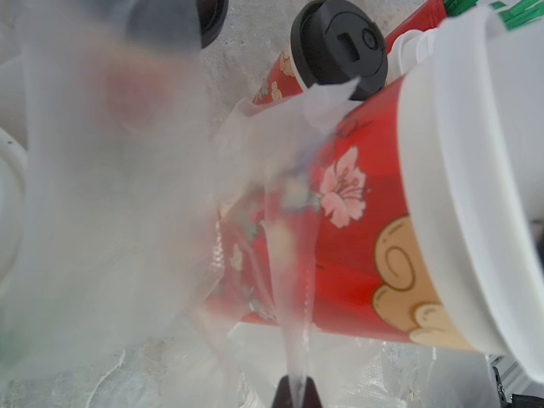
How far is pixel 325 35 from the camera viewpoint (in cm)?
22.1

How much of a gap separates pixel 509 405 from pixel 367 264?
0.517 m

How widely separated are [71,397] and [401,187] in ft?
1.024

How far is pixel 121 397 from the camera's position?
0.280 metres

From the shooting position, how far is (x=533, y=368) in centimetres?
5.5

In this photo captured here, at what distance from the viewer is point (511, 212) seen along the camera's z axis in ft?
0.162

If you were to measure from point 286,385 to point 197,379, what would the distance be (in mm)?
257

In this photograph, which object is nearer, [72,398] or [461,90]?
[461,90]

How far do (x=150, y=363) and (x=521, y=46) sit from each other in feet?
1.076

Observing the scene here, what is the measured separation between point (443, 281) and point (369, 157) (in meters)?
0.031

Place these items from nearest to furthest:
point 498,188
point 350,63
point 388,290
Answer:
point 498,188 → point 388,290 → point 350,63

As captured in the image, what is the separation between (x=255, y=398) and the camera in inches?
12.70

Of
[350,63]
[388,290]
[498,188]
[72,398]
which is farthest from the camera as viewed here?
[72,398]

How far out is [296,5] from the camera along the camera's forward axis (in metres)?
0.468

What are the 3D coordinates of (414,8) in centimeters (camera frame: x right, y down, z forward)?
(29.5, -37.5, 62.5)

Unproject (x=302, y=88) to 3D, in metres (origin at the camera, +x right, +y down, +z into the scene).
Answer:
(0.025, -0.082, 0.240)

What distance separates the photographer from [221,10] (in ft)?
0.652

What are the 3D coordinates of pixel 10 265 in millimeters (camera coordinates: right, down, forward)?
(-98, 22, 128)

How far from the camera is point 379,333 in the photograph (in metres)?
0.088

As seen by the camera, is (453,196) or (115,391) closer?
(453,196)

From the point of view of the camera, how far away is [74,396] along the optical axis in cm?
26.7

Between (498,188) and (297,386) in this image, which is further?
(297,386)
